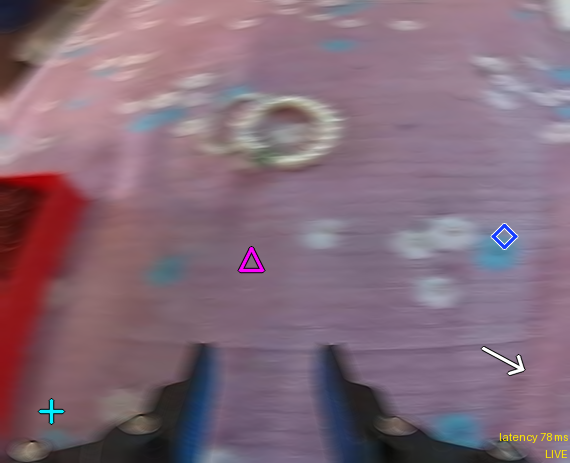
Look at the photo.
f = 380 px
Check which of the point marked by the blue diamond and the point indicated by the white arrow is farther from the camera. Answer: point marked by the blue diamond
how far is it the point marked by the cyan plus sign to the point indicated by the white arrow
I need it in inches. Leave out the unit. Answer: 10.3
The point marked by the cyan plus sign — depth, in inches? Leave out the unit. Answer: 6.8
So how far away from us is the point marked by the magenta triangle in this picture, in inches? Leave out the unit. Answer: 8.1
